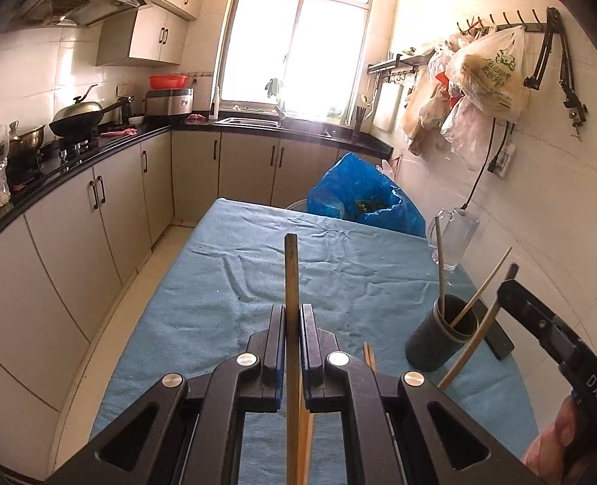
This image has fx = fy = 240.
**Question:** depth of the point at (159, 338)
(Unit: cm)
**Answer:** approximately 26.4 centimetres

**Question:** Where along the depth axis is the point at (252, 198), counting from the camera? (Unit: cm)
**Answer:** approximately 160.7 centimetres

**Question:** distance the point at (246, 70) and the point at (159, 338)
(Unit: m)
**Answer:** approximately 2.119 metres

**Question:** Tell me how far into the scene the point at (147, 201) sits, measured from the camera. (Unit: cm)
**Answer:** approximately 122.5 centimetres

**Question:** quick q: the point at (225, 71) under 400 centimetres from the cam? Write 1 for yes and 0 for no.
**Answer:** 1

